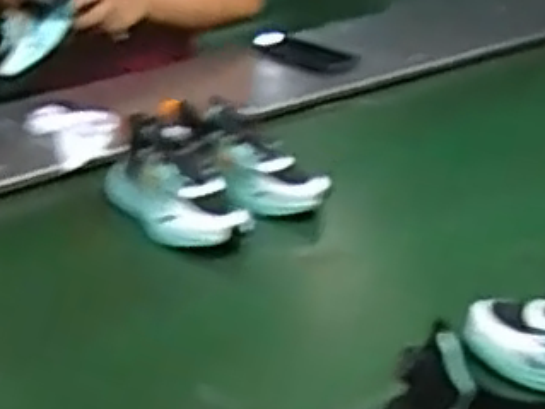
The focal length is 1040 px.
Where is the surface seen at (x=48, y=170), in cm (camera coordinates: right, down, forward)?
(-28.6, -4.4, 130.4)

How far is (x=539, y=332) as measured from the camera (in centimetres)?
100.3

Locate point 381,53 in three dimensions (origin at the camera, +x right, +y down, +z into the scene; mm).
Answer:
(202, -283, 2022)

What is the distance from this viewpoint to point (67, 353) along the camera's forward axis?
1.019m

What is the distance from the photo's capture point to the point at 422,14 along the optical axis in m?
2.168

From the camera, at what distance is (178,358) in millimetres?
1002

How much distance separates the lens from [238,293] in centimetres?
107.7

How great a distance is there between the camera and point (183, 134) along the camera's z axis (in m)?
1.213

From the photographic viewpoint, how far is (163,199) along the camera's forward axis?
1.201 m

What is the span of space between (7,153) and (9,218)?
11.9 centimetres

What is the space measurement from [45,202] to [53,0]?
43.5 centimetres

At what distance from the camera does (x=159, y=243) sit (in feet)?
3.831

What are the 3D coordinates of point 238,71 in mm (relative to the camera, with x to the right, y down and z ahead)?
(-60, -217, 1719)

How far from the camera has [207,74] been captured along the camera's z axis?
1.713 m
